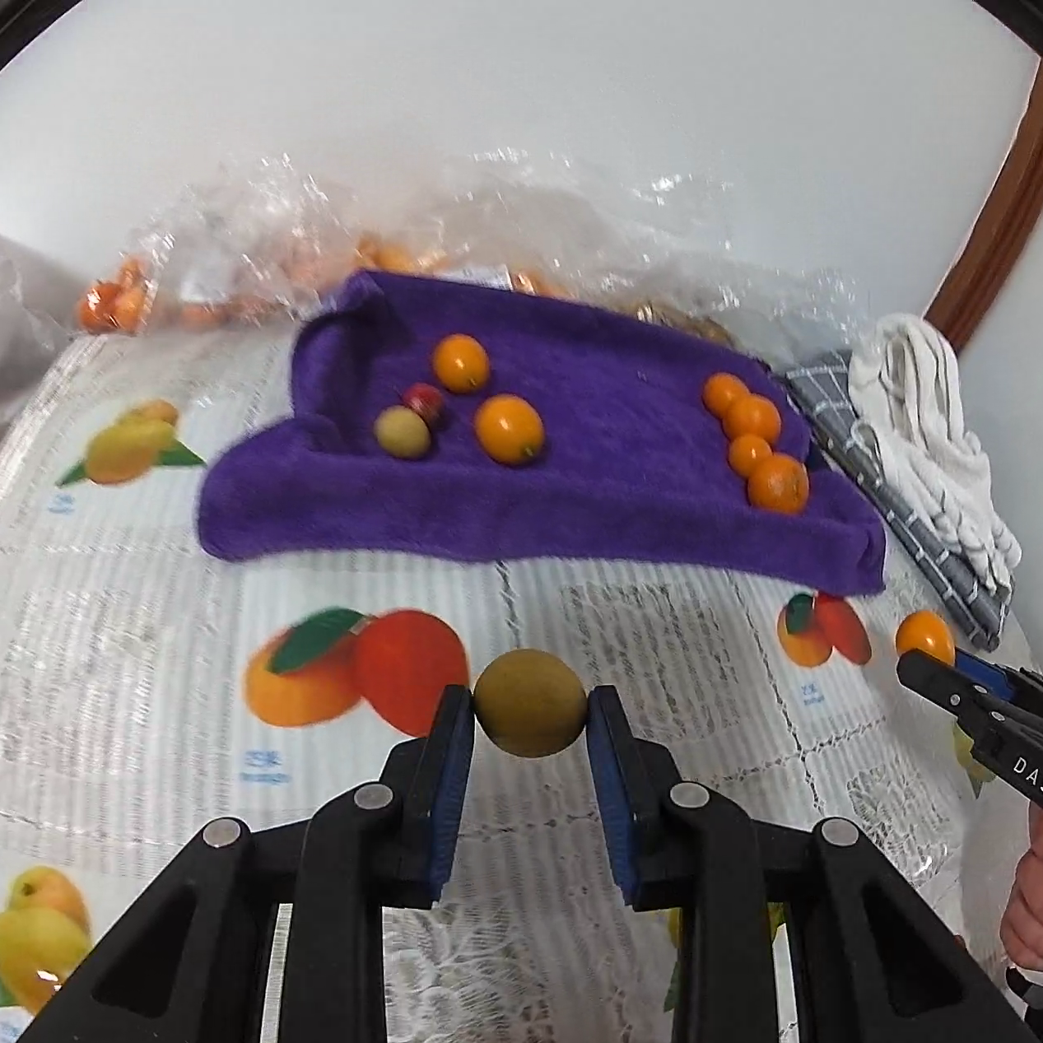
Determine the physical width of the yellow fruit at pixel x=529, y=700. Roughly is fine.
Answer:
1 inch
As seen in the photo, which lies farther from the camera: the small red fruit at pixel x=424, y=399 or the yellow fruit at pixel x=529, y=700?
Answer:
the small red fruit
Looking at this photo, what's the depth of the grey checked cloth? Roughly is fine.
Answer:
16 inches
